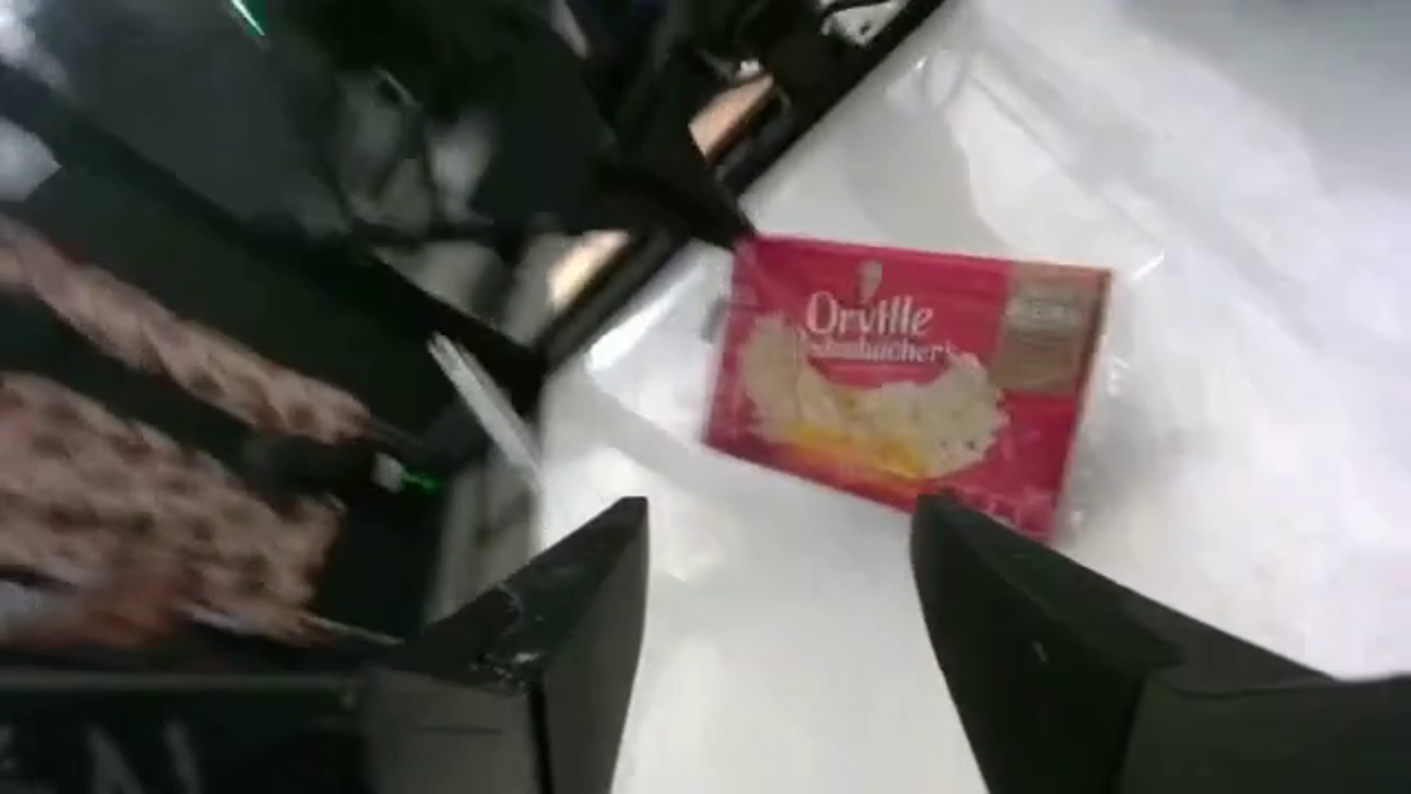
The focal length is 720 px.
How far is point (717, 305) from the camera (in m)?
0.507
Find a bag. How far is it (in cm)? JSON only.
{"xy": [905, 387], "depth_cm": 27.6}
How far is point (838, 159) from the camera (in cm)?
47.9
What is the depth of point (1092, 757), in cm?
6.4
